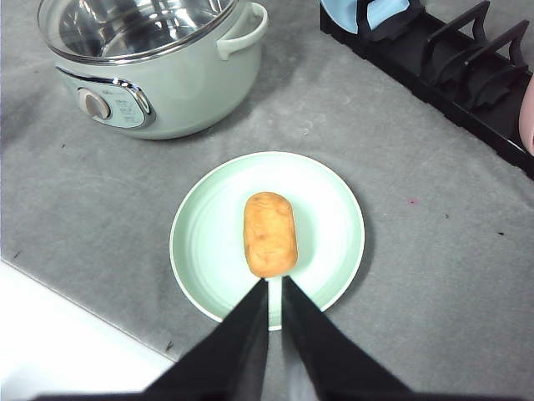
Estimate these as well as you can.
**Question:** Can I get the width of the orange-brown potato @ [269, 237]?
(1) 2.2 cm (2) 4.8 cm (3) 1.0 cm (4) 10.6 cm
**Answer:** 2

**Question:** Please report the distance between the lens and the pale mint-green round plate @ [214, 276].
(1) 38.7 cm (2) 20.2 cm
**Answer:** 1

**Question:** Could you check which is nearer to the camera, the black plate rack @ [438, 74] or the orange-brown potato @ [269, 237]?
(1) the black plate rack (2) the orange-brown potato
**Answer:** 2

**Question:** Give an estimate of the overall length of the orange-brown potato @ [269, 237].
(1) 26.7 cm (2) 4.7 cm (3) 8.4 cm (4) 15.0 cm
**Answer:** 3

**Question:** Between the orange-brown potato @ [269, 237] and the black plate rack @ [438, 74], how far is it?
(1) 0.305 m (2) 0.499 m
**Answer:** 1

